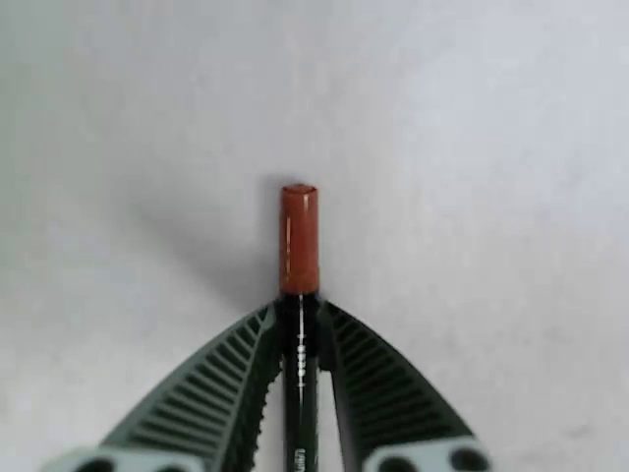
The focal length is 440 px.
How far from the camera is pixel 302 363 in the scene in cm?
11.9

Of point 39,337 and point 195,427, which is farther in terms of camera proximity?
point 39,337

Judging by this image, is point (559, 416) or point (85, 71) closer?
point (85, 71)

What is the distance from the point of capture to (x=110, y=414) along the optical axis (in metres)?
0.150

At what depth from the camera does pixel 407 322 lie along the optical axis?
13.6 centimetres

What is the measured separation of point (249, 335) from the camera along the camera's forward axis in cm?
10.5

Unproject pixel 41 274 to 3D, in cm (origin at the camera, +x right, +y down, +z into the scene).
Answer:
(-8.0, 1.2, 12.9)

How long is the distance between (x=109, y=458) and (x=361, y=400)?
0.048 meters

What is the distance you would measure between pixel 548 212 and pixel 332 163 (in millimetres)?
61

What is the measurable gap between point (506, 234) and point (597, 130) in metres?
0.034

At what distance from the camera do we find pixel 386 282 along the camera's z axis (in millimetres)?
130

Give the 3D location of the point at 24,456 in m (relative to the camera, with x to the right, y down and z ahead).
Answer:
(-0.105, 0.080, 0.158)

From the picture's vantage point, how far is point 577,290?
131 millimetres

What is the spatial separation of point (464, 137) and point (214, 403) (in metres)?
0.086

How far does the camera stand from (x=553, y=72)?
10.8 centimetres

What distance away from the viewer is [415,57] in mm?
106

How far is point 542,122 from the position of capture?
11.2 centimetres

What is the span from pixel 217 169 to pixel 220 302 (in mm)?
41

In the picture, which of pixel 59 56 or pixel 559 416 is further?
pixel 559 416

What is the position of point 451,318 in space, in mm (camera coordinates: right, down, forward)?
(41, 26, 135)

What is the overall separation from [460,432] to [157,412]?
0.058 m
